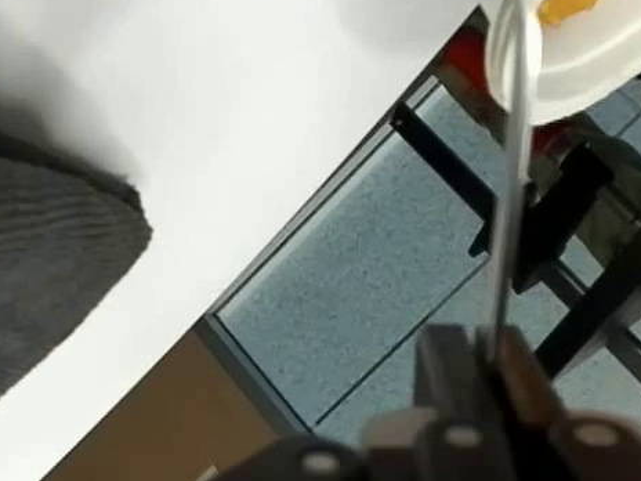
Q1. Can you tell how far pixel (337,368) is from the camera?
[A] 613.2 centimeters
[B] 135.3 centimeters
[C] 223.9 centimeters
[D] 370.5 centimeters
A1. C

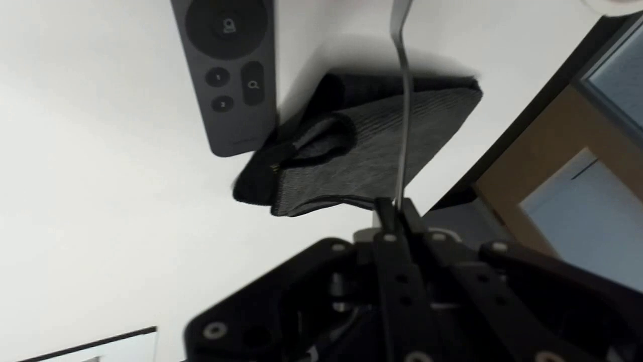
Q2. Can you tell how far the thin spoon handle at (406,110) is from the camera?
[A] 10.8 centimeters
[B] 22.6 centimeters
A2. B

